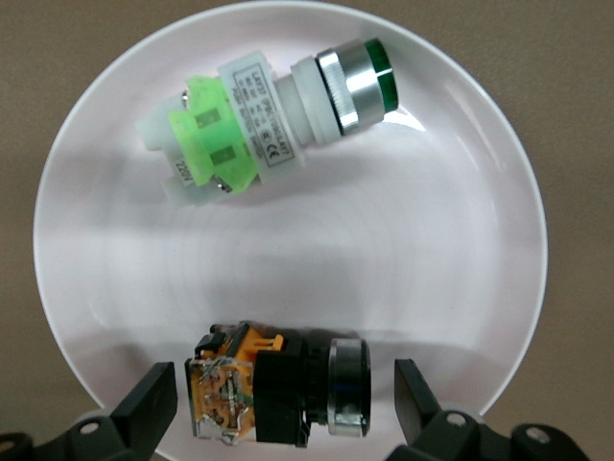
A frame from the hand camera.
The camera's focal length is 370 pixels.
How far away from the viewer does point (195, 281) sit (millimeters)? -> Around 153 mm.
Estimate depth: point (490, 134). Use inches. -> Around 5 in.
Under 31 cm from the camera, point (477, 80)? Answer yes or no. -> Yes.
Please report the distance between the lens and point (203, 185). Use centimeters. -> Around 12 cm.
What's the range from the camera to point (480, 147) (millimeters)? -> Around 126 mm.
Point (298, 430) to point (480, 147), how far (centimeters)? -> Around 12 cm.
